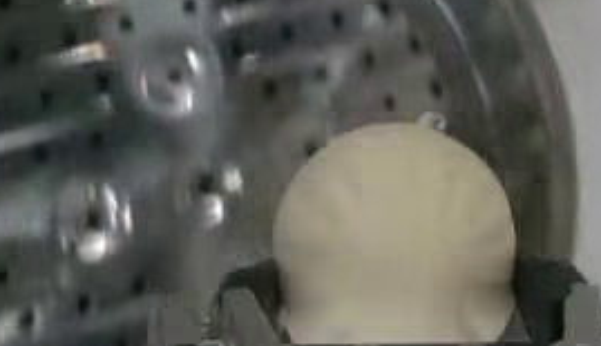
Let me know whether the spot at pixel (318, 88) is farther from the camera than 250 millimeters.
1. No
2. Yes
2.
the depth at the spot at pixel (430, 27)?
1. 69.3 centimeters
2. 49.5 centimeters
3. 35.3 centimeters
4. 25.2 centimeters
3.
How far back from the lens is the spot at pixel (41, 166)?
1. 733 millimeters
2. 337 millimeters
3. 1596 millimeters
2.
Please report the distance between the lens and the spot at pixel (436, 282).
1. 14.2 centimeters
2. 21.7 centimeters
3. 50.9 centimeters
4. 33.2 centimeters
2.
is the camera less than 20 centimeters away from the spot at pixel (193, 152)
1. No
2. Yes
1.
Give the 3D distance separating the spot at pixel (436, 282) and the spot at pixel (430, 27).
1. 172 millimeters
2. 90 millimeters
1.
